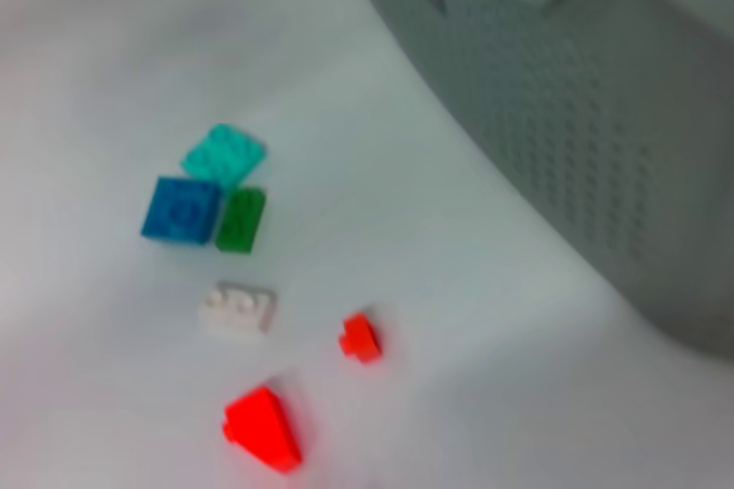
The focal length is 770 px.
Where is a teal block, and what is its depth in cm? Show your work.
Location: (229, 153)
Edges: (202, 180), (245, 134)
Size in pixels = sqrt((245 - 202)**2 + (180 - 134)**2) = 63 px
Real size ~ 3.1 cm
Distance = focal length * real size / size in pixels = 770 * 3.1 / 63 = 37.9 cm
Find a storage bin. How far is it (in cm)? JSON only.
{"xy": [598, 62], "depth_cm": 19.4}
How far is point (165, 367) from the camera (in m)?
0.343
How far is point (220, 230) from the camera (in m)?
0.363
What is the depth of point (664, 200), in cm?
21.4
